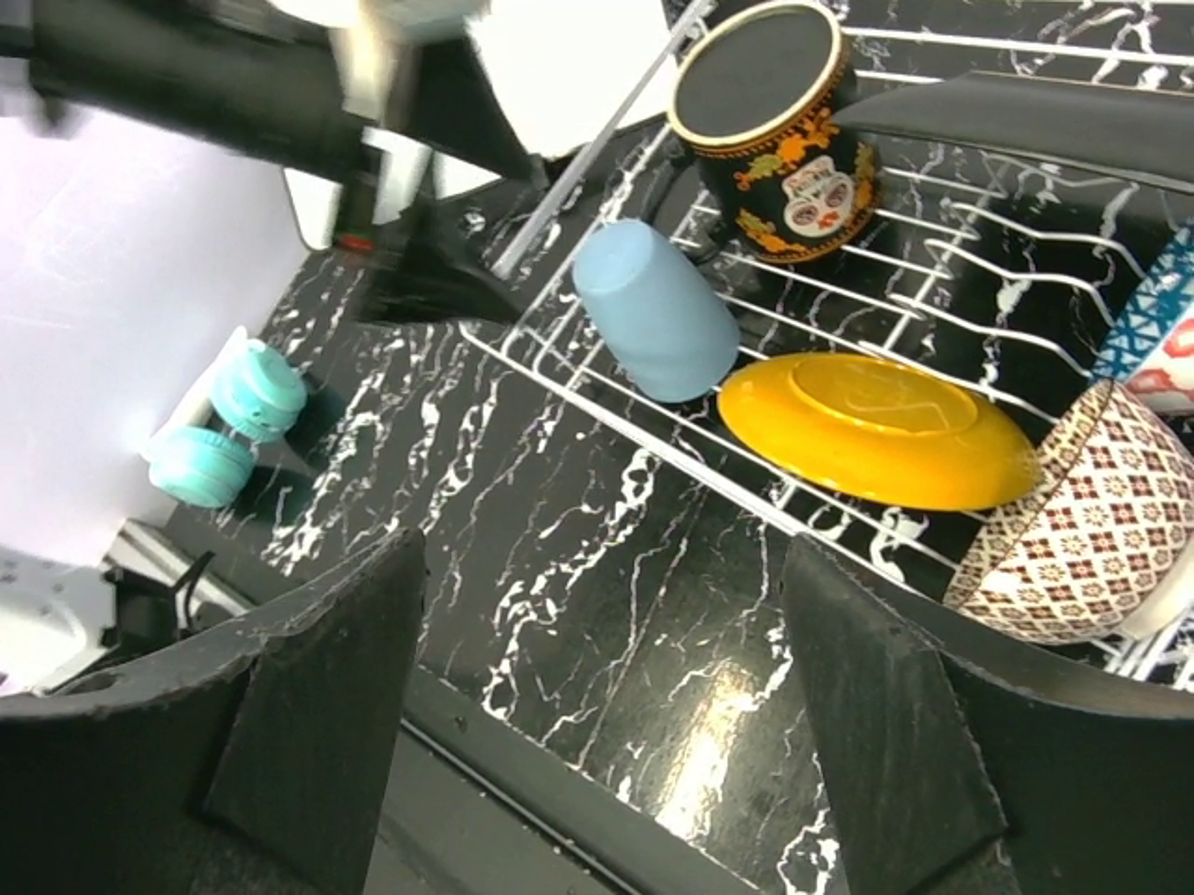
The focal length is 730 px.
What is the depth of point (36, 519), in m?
0.727
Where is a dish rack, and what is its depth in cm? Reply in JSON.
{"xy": [892, 316], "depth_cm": 45.4}
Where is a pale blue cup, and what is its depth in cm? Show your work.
Position in the image: (661, 317)
Opposite edges: (598, 229), (710, 388)
Size in pixels = sqrt((710 - 598)**2 + (388 - 229)**2) = 194 px
True size ~ 12.1 cm
Distance = focal length * true size / size in pixels = 730 * 12.1 / 194 = 45.5 cm
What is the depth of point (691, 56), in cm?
43.5
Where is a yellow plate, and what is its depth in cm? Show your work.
Position in the image: (868, 427)
Opposite edges: (722, 391), (1035, 469)
Size in pixels = sqrt((1035 - 722)**2 + (469 - 391)**2) = 323 px
True size ~ 14.2 cm
Distance = focal length * true size / size in pixels = 730 * 14.2 / 323 = 32.1 cm
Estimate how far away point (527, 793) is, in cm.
44.4
